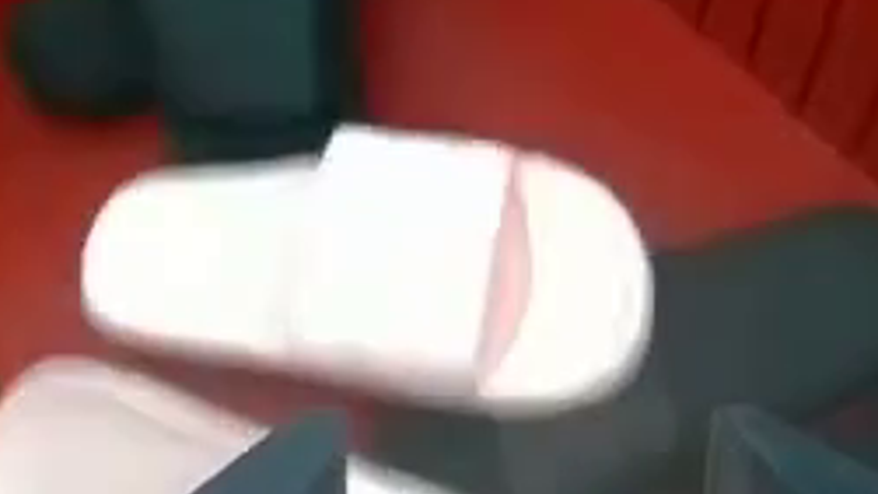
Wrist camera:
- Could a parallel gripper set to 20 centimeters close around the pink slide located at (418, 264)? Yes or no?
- Yes.
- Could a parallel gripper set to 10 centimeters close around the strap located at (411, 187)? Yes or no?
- Yes.
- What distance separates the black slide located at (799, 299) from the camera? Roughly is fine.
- 45 centimeters.
